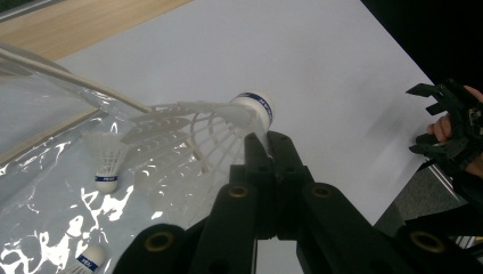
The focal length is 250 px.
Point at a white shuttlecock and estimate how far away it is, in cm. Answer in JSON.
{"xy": [109, 150], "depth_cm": 31.3}
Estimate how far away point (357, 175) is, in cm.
43.1
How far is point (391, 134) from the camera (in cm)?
47.1
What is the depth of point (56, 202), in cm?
30.8
